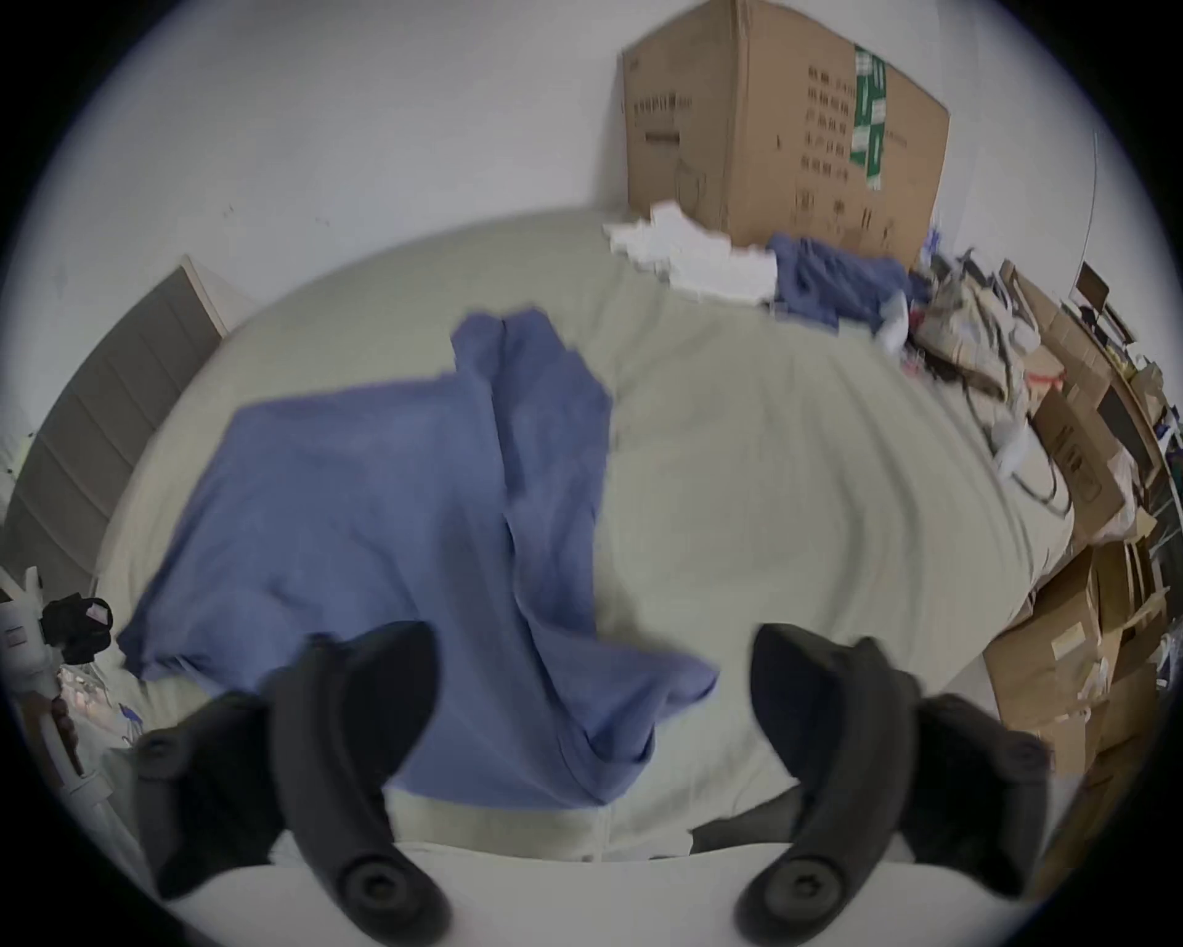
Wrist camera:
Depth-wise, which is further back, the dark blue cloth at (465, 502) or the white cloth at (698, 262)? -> the white cloth
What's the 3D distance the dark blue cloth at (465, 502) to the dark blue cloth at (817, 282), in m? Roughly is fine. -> approximately 0.54 metres
